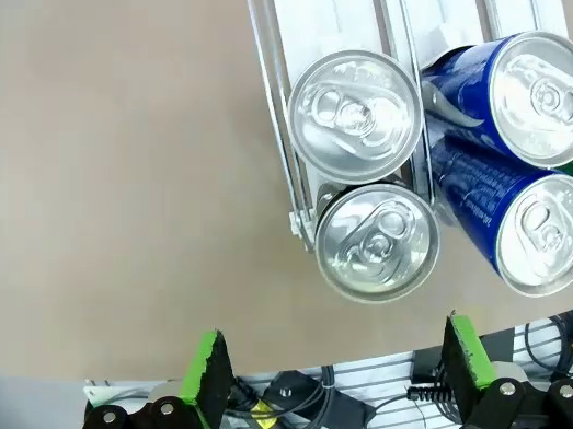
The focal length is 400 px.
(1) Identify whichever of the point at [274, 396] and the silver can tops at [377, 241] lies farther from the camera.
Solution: point at [274, 396]
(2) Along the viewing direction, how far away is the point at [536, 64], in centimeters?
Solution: 11.8
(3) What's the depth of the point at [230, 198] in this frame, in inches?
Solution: 11.5
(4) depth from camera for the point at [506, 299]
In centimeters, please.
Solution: 29.3
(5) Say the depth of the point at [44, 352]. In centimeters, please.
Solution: 36.2
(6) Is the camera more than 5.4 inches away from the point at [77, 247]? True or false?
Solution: true
